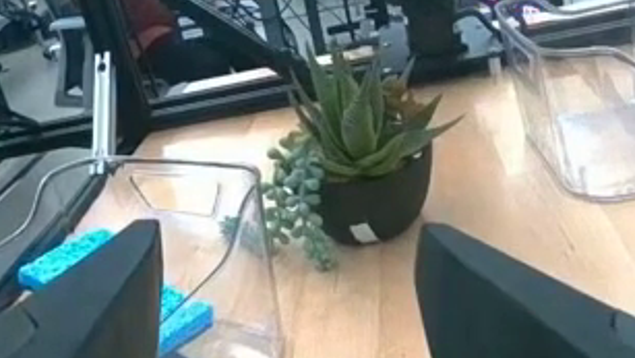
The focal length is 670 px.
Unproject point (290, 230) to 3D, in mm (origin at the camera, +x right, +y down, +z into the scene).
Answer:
(-20, 35, 470)

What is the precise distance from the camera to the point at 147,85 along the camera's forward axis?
838 millimetres

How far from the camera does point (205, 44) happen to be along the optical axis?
0.867 meters

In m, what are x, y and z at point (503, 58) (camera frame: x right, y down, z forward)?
(0.191, -0.126, 0.732)

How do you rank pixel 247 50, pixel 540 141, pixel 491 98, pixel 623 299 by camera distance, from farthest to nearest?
pixel 247 50, pixel 491 98, pixel 540 141, pixel 623 299

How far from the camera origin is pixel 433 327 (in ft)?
0.341

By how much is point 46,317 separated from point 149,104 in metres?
0.794

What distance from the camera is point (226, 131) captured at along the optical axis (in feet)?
2.542

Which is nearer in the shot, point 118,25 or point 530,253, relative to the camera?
point 530,253

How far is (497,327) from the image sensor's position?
86 mm

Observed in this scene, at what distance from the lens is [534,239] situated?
444 millimetres

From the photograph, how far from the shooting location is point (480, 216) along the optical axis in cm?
48.0

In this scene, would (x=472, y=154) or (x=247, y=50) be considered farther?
(x=247, y=50)

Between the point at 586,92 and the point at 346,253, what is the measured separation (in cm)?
18.9

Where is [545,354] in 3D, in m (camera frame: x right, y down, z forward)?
(0.024, 0.019, 0.076)

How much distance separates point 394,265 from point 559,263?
0.096m

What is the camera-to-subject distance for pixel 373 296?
0.417 metres

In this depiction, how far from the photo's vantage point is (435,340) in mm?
103

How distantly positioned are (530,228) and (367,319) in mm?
131

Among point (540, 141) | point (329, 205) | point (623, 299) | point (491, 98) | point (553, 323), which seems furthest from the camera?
point (491, 98)

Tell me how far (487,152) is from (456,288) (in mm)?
492

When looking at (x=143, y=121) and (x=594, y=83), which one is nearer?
(x=594, y=83)

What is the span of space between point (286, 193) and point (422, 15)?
0.349 m
